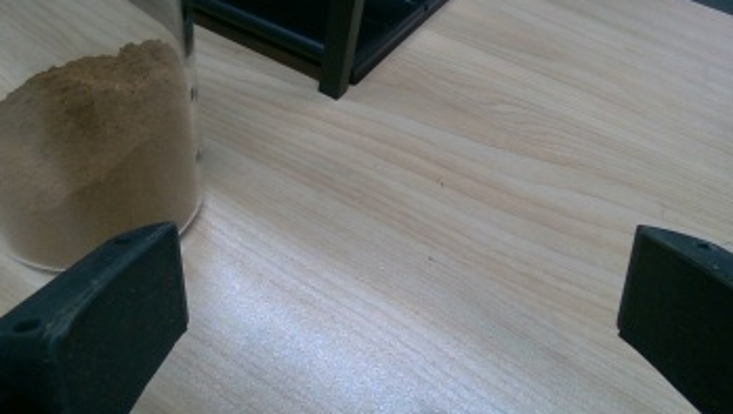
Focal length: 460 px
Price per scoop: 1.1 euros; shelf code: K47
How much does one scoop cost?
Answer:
One scoop costs 1.1 euros.
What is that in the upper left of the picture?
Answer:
A clear jar of brown powder
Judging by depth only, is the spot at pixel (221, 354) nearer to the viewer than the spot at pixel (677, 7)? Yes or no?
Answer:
Yes.
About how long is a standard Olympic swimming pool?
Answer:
An Olympic swimming pool is 50 metres long.
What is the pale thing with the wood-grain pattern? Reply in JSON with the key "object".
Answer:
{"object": "tabletop"}
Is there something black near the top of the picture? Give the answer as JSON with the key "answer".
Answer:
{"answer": "yes"}
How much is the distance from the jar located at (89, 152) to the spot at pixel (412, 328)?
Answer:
Approximately 2.2 inches.
